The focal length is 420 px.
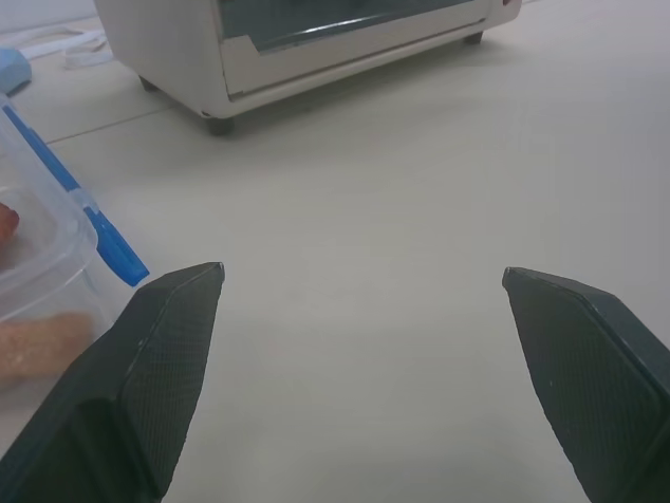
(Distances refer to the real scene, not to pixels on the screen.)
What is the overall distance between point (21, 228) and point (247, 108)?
13.7 centimetres

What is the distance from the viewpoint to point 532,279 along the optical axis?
0.090m

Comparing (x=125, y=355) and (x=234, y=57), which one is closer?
(x=125, y=355)

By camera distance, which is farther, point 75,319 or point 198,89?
point 198,89

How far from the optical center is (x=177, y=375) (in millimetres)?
73

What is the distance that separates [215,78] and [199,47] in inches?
0.70

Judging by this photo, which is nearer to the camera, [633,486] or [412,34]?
[633,486]

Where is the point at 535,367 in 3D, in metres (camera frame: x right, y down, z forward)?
(0.042, 0.024, 0.087)

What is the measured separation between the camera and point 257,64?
0.244 meters

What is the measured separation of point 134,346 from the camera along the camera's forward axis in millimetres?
62

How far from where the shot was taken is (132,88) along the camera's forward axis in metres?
0.367

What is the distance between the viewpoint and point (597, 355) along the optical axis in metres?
0.067

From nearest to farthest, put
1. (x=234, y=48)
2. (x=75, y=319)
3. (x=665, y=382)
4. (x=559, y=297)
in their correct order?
(x=665, y=382) → (x=559, y=297) → (x=75, y=319) → (x=234, y=48)

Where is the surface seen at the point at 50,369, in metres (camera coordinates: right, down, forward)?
(-0.094, 0.039, 0.136)

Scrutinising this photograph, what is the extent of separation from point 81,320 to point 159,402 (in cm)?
9.7

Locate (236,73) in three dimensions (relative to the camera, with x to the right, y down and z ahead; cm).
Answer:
(-5.7, -10.3, 24.0)

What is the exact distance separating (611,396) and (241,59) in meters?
0.239

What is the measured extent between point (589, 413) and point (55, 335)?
0.152 metres

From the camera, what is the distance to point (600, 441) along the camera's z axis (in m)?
0.067

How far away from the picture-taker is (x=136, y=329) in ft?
0.215

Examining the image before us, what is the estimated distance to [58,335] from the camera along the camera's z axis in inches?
5.41

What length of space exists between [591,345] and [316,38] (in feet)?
0.812

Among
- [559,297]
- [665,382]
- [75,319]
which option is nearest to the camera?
[665,382]
